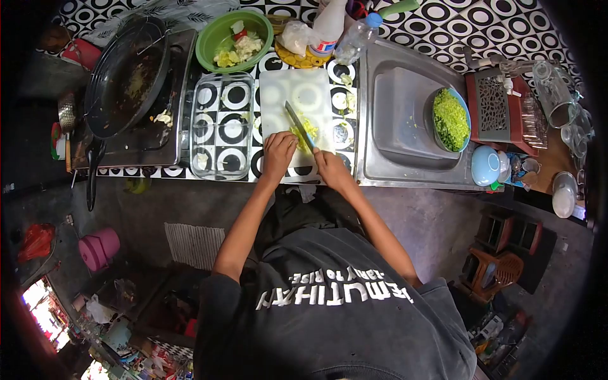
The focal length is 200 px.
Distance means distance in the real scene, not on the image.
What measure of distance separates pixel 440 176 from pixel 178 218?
168.0 cm

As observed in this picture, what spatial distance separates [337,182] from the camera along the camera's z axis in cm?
39.9

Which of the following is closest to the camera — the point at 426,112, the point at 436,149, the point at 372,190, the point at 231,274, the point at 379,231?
the point at 231,274

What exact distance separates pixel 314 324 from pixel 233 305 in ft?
0.497

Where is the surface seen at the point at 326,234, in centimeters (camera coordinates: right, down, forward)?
(5.1, 10.5, 39.7)

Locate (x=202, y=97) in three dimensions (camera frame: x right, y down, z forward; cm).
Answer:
(-29.3, -25.3, 47.7)

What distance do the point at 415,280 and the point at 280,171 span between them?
398 millimetres

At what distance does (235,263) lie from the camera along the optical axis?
0.351 meters

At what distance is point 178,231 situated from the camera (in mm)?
1314

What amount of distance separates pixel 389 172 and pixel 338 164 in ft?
0.821

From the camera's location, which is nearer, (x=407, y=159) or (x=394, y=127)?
(x=394, y=127)

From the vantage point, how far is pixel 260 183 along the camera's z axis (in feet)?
1.545

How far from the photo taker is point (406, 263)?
0.340 meters

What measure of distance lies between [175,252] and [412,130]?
1.811 meters

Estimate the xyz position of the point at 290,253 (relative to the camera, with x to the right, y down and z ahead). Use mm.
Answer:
(-23, 134, 358)

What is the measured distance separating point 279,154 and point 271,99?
0.169 m

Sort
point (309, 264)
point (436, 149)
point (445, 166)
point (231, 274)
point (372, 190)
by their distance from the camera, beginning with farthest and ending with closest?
point (372, 190), point (445, 166), point (436, 149), point (231, 274), point (309, 264)

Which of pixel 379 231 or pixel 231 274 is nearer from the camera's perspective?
pixel 231 274

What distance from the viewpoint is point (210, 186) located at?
133.3cm

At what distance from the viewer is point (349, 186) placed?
15.48 inches

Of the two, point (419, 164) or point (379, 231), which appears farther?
point (419, 164)

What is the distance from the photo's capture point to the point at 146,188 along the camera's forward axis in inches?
46.72

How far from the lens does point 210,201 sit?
1.347 m
